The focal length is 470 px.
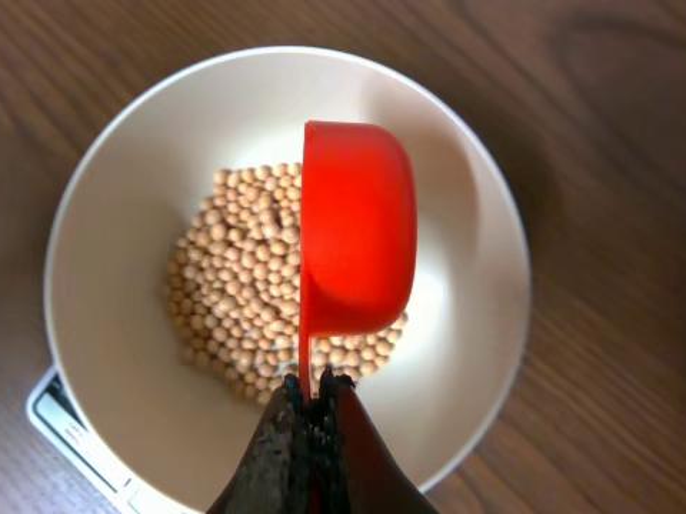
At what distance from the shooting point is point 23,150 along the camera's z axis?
0.26 meters

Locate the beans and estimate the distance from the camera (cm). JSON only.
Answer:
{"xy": [233, 271], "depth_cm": 21.4}

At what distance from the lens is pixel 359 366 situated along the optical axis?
0.709 ft

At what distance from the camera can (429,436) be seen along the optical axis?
0.17 meters

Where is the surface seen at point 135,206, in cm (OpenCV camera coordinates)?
(-8.7, -2.1, 18.7)

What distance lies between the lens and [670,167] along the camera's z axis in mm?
268

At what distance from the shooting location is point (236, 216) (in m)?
0.22

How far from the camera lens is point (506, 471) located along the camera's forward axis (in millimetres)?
252

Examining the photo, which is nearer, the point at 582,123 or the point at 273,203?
the point at 273,203

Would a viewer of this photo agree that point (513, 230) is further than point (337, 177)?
Yes

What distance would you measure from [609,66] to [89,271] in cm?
29.0

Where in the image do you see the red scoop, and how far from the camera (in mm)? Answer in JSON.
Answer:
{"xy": [358, 222], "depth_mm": 102}

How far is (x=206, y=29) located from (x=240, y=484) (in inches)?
10.99

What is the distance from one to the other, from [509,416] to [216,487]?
0.16 meters

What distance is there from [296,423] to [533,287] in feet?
0.70

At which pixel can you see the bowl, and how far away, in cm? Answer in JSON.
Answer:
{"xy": [75, 244], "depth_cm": 16.4}

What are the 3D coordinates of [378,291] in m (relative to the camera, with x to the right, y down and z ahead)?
(0.007, 0.008, 0.104)

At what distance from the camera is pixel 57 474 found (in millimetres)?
248

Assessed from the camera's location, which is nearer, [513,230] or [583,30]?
[513,230]

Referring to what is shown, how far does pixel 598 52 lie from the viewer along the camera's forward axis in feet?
0.90
